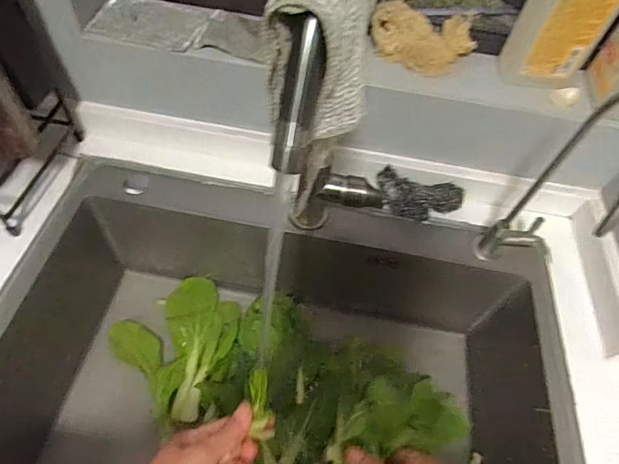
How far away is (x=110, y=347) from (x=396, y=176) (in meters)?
0.51

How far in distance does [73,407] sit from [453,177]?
651 mm

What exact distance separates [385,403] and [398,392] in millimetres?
16

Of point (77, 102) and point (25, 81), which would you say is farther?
point (77, 102)

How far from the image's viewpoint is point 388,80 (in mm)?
600

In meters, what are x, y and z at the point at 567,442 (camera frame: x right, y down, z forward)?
(0.280, 0.229, 0.482)

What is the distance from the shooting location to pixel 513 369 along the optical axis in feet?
1.94

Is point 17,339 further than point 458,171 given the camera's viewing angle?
No

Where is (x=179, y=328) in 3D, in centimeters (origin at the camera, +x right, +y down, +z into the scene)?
(-20.7, 15.4, 68.2)

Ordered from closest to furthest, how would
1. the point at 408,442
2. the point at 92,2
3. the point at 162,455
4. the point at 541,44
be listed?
the point at 162,455, the point at 408,442, the point at 541,44, the point at 92,2

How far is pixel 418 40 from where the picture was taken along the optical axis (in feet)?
1.84

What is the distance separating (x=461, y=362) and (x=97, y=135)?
0.68 metres

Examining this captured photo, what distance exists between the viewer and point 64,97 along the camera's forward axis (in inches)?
24.00

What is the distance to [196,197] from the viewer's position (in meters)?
0.65

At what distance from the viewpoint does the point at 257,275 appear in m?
0.74

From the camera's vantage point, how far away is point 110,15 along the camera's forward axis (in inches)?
22.61

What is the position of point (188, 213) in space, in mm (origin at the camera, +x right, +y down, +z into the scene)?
(-185, -28, 654)

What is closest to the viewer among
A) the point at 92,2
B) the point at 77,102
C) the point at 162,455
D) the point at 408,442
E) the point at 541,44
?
the point at 162,455

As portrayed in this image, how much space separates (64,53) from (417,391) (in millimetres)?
607

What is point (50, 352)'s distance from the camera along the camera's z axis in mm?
582

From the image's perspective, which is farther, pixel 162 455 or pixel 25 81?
pixel 25 81

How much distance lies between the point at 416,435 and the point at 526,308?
294 mm

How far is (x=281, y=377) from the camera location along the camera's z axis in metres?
0.65
